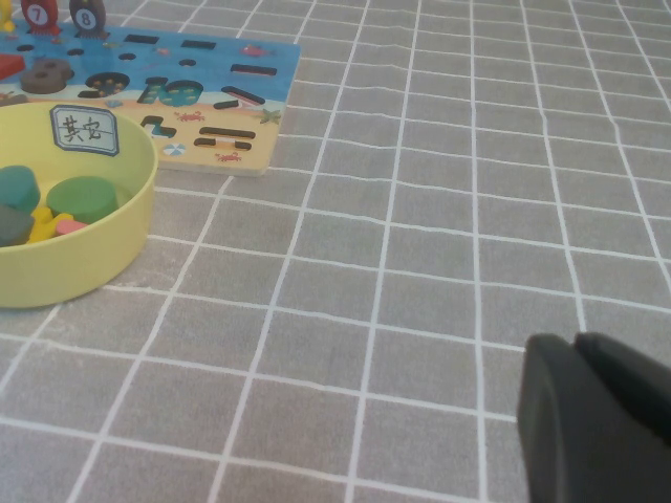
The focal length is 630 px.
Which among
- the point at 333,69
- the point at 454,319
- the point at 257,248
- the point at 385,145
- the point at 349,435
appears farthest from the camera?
the point at 333,69

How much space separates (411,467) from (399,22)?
0.448m

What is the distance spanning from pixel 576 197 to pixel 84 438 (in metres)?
0.298

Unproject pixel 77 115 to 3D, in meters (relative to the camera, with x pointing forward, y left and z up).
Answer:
(0.363, 0.142, 0.081)

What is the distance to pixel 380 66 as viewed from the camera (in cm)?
51.4

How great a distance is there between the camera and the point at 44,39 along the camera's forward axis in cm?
52.8

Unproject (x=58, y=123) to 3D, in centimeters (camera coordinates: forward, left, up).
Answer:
(36.7, 15.5, 7.8)

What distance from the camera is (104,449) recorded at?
252 mm

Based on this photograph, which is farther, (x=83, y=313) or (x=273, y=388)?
(x=83, y=313)

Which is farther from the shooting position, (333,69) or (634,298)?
(333,69)

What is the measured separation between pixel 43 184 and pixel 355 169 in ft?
0.617

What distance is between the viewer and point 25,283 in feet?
0.948

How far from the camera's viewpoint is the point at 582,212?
371 millimetres

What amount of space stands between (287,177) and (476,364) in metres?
0.172

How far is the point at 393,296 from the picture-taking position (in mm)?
316

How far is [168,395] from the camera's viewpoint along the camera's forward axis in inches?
10.61

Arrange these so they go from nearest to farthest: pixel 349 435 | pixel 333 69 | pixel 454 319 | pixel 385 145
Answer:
pixel 349 435
pixel 454 319
pixel 385 145
pixel 333 69

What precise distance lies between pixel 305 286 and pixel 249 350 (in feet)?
0.159

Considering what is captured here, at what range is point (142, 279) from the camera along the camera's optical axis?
1.064 feet

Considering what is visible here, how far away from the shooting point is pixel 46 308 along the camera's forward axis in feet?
1.015

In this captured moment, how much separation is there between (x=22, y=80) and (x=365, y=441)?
14.72 inches

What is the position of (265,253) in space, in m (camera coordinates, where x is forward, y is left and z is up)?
(0.339, 0.033, 0.003)

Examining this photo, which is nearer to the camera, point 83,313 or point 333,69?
point 83,313
